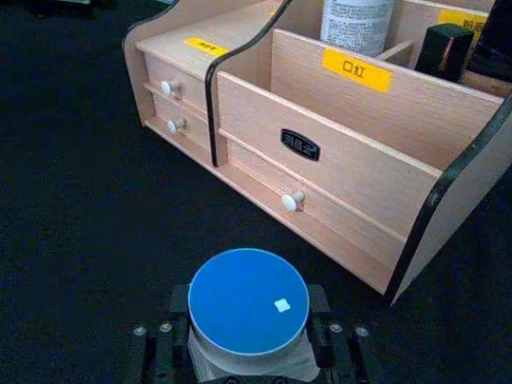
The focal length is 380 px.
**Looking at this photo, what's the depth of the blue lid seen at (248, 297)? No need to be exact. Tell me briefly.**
In camera coordinates, the blue lid seen at (248, 297) has a depth of 14 centimeters.

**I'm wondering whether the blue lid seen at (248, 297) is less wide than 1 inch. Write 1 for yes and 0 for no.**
0

